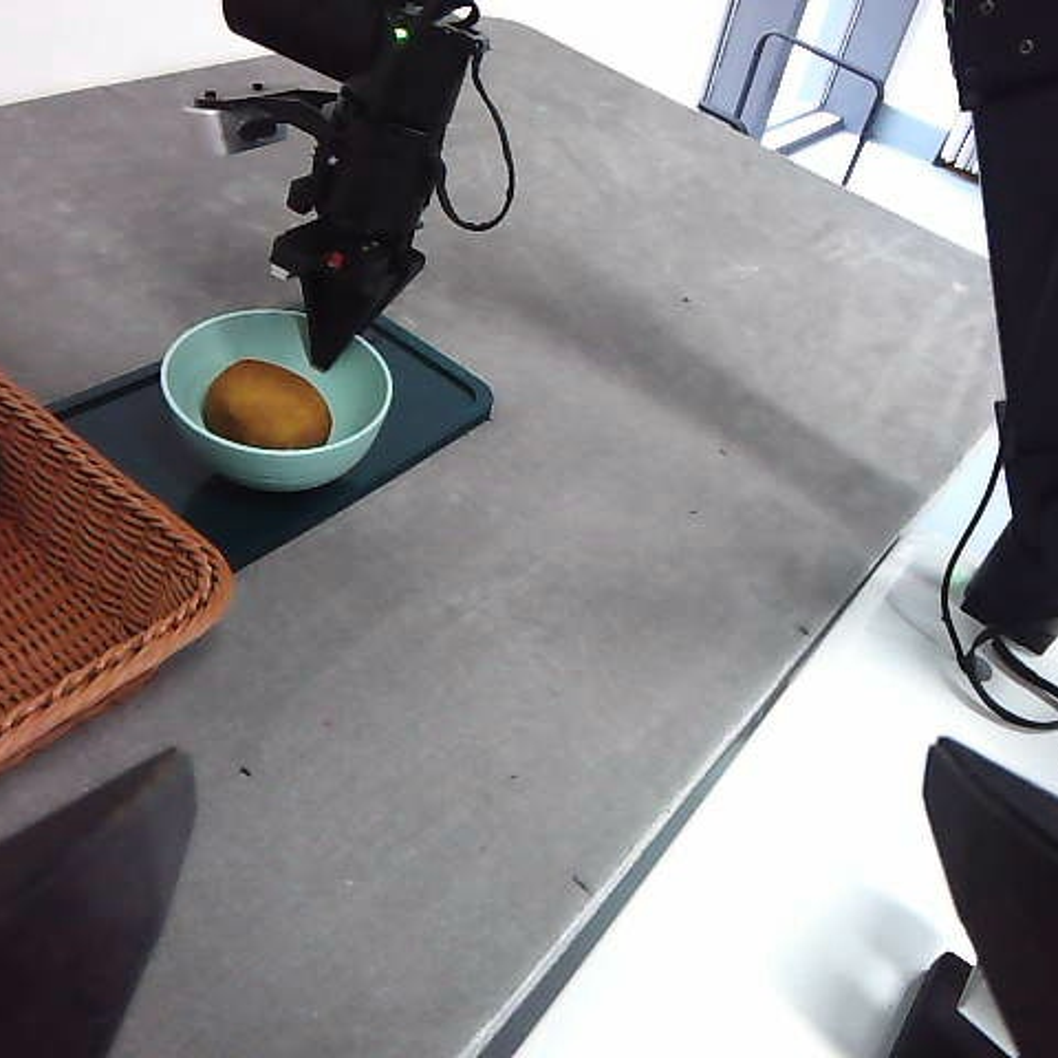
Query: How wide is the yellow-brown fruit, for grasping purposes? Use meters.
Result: 0.070
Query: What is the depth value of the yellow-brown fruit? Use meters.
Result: 0.556
